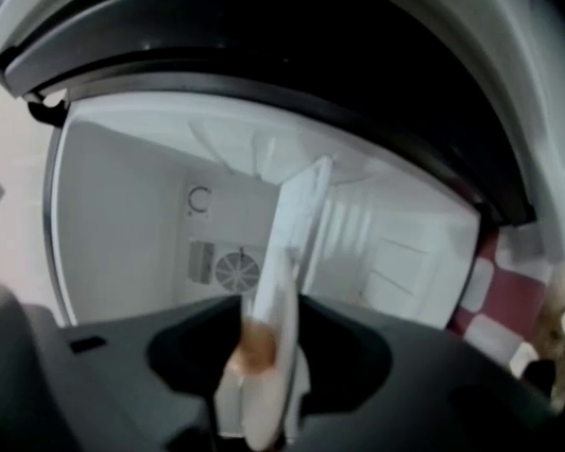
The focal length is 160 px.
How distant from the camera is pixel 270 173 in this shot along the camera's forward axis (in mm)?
174

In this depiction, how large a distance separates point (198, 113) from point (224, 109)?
15mm

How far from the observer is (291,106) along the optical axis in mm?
63

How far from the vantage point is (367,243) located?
30.5 centimetres

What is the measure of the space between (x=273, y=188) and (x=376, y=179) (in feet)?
0.579

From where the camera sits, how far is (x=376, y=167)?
0.311 ft

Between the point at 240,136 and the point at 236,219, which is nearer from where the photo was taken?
the point at 240,136

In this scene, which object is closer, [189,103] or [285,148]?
[189,103]

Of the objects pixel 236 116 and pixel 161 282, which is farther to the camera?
pixel 161 282

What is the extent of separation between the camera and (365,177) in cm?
11.6

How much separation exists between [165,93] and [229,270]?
0.268 m

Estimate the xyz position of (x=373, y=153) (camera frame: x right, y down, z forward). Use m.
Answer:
(0.053, -0.041, 0.082)

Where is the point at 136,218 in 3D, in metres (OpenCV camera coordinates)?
(-0.173, -0.008, 0.146)

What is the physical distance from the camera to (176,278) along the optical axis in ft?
0.874

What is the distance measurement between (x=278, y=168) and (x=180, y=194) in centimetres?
19.2

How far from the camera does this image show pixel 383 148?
0.082 m

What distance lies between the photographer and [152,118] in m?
0.066
